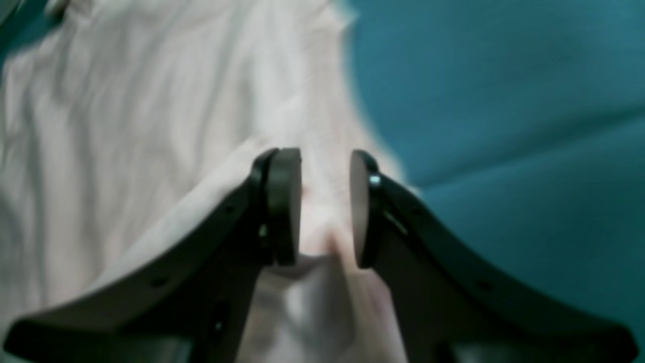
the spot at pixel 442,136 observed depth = 0.147 m
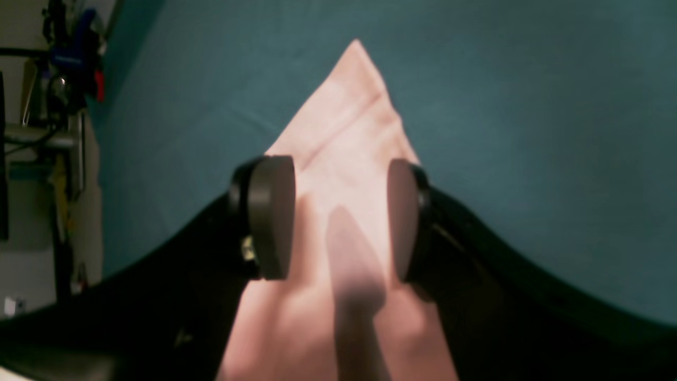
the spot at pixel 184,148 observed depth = 0.291 m
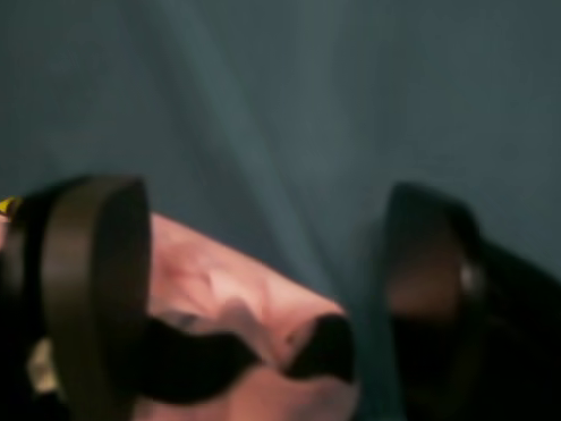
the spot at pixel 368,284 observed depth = 0.151 m
